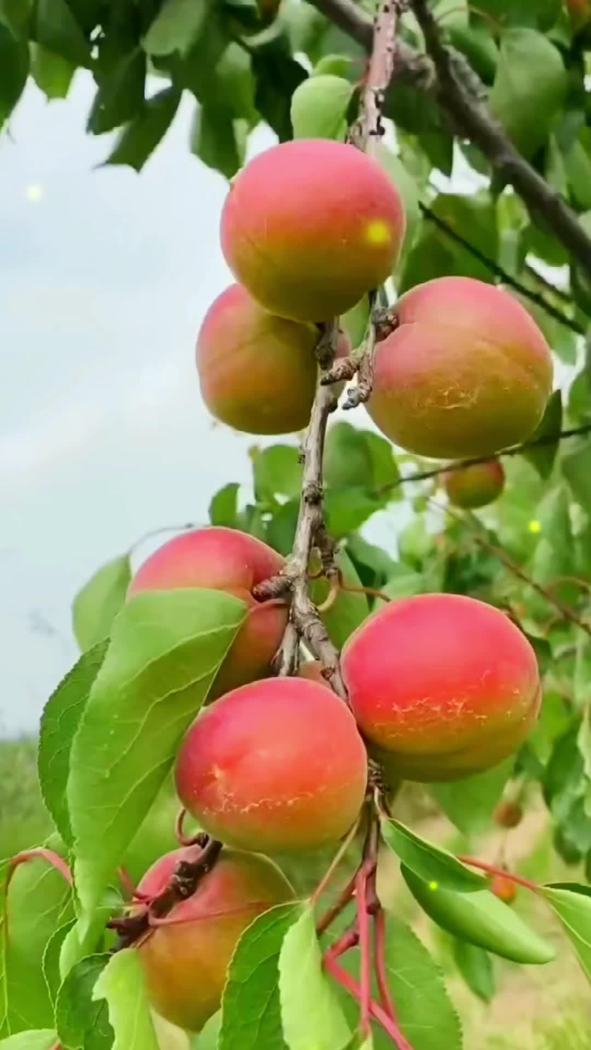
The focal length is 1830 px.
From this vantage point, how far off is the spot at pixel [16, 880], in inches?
Maybe 20.1 in.

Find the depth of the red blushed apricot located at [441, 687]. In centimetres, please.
44.2 cm from the camera.

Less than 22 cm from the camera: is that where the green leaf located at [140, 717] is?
No.

